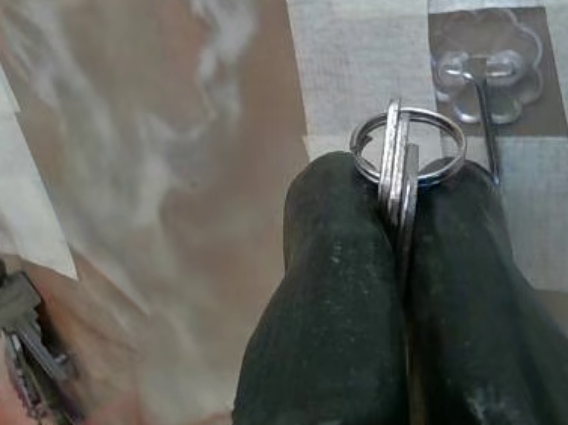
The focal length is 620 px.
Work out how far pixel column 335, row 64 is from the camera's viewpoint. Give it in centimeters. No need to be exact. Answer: Around 13 cm.
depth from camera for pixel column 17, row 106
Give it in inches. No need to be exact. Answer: Around 8 in.
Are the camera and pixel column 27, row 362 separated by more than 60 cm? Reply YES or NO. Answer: NO.
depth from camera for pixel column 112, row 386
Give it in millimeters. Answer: Around 258 mm.
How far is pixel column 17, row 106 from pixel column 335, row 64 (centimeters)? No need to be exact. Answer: Around 13 cm.
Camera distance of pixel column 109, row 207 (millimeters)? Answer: Around 204 mm.
